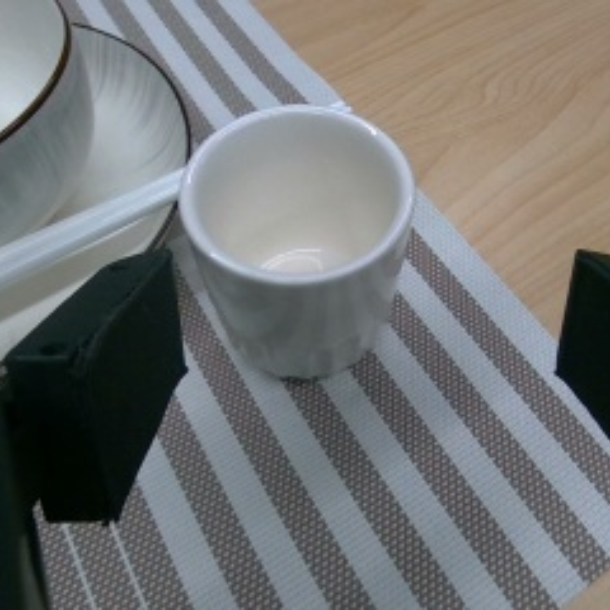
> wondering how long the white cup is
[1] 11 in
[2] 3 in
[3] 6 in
[2]
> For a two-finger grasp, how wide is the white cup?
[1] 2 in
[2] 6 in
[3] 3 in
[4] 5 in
[1]
